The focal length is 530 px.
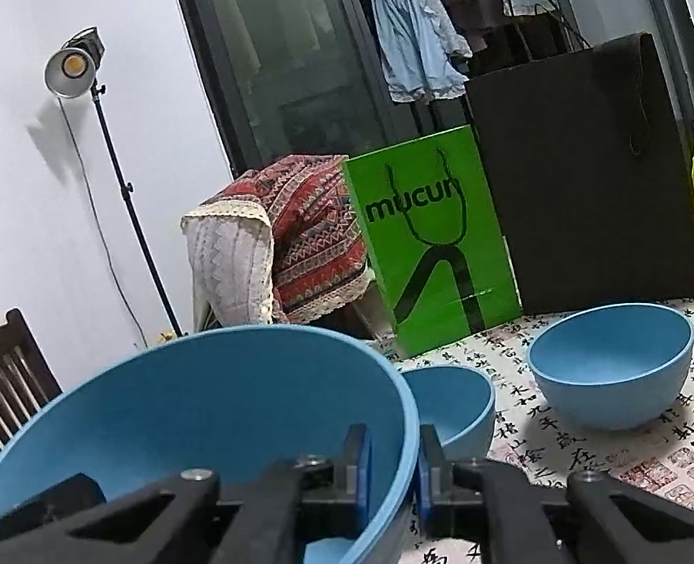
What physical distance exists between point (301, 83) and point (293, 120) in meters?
0.163

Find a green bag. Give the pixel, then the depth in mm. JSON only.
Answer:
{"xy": [432, 239], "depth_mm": 693}

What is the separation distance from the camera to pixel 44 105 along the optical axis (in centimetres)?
176.5

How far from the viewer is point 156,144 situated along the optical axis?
1.935 m

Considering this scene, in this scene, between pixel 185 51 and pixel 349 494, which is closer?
pixel 349 494

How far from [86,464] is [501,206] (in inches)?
24.32

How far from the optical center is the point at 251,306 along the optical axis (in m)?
1.146

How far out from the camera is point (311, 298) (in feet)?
4.155

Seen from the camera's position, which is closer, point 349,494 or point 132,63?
point 349,494

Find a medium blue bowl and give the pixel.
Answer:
(611,368)

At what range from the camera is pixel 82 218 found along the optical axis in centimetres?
190.8

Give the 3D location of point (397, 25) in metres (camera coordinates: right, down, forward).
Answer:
(0.248, -1.393, 2.646)

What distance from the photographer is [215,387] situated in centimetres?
20.4

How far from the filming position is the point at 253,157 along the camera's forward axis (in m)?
2.139

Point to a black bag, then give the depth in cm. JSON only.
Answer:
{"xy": [582, 175], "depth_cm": 61.4}

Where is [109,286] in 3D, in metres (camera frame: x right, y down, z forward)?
(-0.948, 0.008, 1.976)

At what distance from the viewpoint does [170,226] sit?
6.421 ft

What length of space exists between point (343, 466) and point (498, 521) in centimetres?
4.2

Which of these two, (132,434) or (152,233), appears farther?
(152,233)

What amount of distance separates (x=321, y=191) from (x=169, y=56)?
1.133 meters

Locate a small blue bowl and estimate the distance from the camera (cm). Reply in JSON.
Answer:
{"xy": [453, 404], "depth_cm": 47.6}
